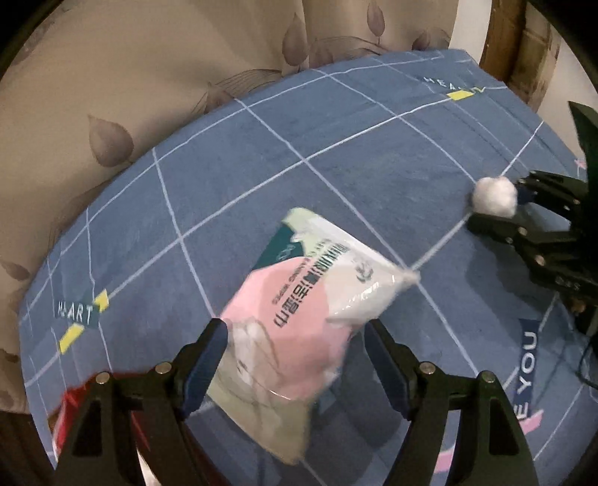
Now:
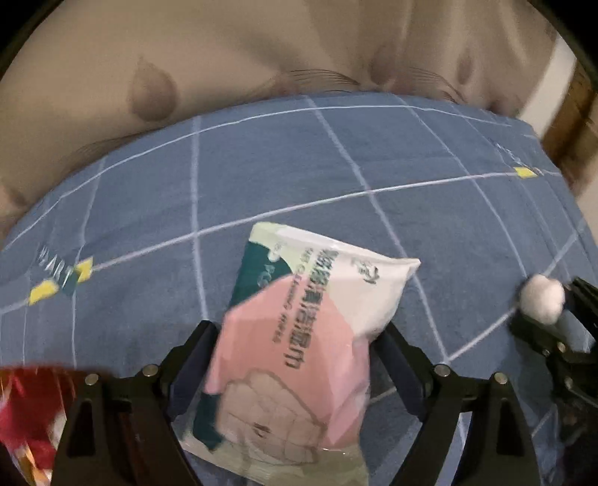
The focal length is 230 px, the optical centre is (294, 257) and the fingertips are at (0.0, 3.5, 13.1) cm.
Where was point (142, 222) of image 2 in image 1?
[137, 245]
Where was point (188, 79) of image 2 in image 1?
[135, 120]
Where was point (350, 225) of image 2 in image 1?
[293, 192]
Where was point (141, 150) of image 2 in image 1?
[117, 191]
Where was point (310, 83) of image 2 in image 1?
[238, 86]
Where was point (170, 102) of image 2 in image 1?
[127, 144]
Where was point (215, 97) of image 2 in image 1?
[163, 127]
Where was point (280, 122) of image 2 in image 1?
[221, 129]
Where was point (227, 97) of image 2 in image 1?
[173, 123]
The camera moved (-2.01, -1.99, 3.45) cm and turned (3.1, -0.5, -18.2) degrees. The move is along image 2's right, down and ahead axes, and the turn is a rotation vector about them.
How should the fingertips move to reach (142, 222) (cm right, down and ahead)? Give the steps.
Match in image 1: (137, 245)
Lens distortion: too large to triangulate
Estimated depth ≈ 14.8 cm
Right of the camera ≈ -11.7 cm
Down from the camera ≈ -2.7 cm
Offset = (right, down, depth) - fingertips = (-11.7, -2.7, 14.8) - (0.0, 3.5, 13.1) = (-11.7, -6.2, 1.7) cm
Would closing now pinch that exact spot? no
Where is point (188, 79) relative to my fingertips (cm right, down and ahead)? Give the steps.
Match in image 1: (135, 120)
Lens distortion: too large to triangulate
Estimated depth ≈ 16.4 cm
Right of the camera ≈ -10.9 cm
Down from the camera ≈ -18.3 cm
Offset = (right, down, depth) - fingertips = (-10.9, -18.3, 16.4) - (0.0, 3.5, 13.1) = (-10.9, -21.8, 3.3) cm
Would closing now pinch that exact spot? no
